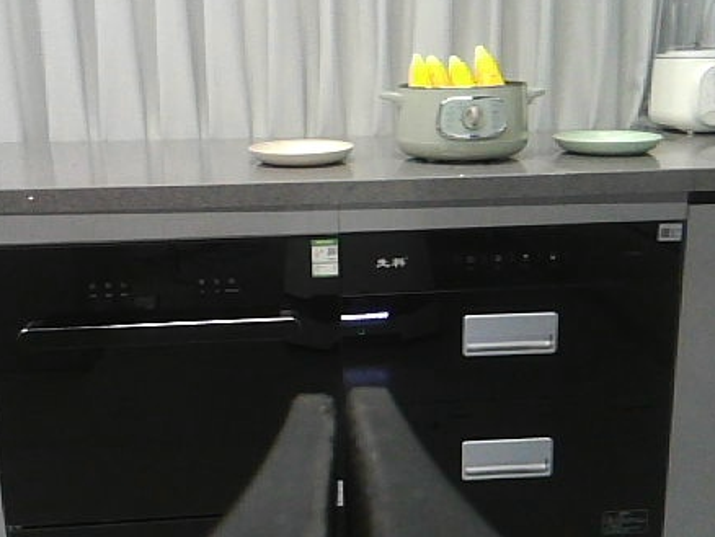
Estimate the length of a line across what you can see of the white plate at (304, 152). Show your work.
Real size ≈ 18.4 cm
Edge pixels: (252, 152), (348, 152)
Size in pixels = 348 - 252 = 96 px
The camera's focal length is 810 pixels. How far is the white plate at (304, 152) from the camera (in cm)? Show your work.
Distance = focal length × real size / size in pixels = 810 × 18.4 / 96 = 155.2 cm
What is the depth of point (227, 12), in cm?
185.4
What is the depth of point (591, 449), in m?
1.427
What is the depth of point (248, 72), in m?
1.891
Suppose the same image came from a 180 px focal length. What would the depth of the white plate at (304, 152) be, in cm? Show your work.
Distance = focal length × real size / size in pixels = 180 × 18.4 / 96 = 34.5 cm
